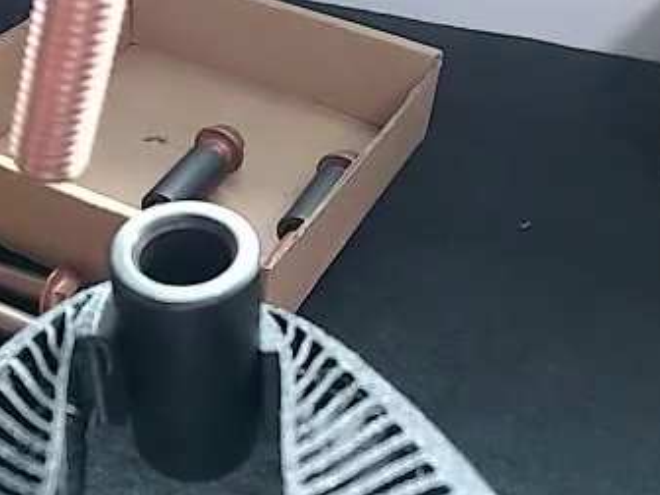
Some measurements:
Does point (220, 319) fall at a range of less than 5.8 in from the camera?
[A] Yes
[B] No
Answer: [A] Yes
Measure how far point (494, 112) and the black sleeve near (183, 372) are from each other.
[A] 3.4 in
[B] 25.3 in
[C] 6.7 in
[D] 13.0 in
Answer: [D] 13.0 in
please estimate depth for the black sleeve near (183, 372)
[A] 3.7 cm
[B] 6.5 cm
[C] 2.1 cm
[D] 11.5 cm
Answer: [D] 11.5 cm
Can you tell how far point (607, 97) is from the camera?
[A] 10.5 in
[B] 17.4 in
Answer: [B] 17.4 in
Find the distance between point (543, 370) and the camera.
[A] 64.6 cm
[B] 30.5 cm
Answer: [B] 30.5 cm
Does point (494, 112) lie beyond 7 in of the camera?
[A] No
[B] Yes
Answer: [B] Yes
